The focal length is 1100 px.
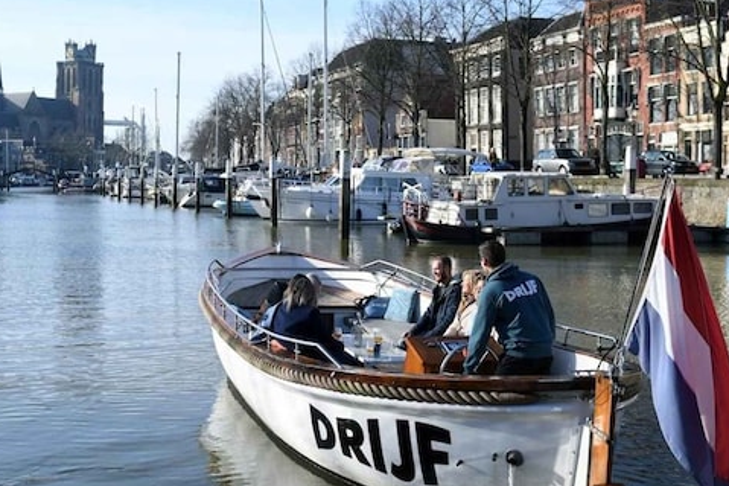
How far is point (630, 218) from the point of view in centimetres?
4615

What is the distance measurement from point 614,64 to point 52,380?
220ft

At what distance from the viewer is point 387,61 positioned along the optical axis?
74.7 meters

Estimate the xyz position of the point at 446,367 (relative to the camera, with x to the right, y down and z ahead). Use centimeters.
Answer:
(72, 110, 986)

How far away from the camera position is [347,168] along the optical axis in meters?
52.6

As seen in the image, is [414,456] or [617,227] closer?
[414,456]

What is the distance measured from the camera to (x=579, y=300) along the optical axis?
26600mm

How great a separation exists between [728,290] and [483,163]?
3582cm

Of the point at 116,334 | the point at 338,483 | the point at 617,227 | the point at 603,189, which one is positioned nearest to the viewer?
the point at 338,483

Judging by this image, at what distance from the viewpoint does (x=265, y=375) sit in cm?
1116

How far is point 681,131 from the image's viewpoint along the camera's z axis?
72.4 m

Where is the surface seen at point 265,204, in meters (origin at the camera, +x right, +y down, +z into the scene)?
(-5.99, -2.30, 66.51)

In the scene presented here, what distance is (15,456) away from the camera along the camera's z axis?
11.8 m

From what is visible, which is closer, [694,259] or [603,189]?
[694,259]

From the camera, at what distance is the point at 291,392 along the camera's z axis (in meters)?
10.6

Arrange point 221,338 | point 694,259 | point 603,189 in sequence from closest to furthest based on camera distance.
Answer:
point 694,259 < point 221,338 < point 603,189

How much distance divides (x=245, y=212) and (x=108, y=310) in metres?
50.9

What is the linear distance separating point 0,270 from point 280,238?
20.1 meters

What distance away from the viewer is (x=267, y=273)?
18.9 m

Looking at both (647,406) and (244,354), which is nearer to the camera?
(244,354)

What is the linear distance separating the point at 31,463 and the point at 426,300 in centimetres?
538

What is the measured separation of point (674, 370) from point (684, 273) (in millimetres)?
692

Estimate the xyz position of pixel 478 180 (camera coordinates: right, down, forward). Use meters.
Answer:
(4.94, -2.73, 48.53)
